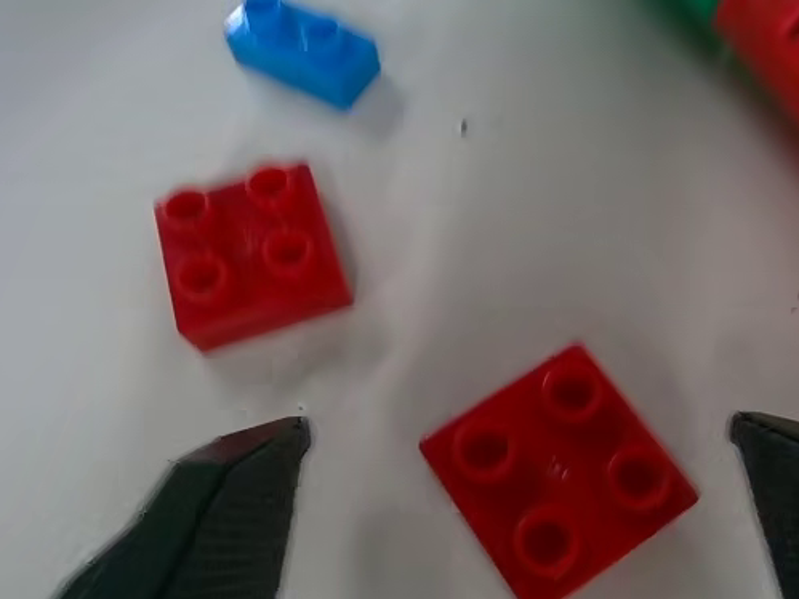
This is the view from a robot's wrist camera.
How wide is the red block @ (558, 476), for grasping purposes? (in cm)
3.4
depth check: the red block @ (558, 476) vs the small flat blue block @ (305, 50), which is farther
small flat blue block
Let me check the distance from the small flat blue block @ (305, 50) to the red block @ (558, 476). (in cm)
12.4
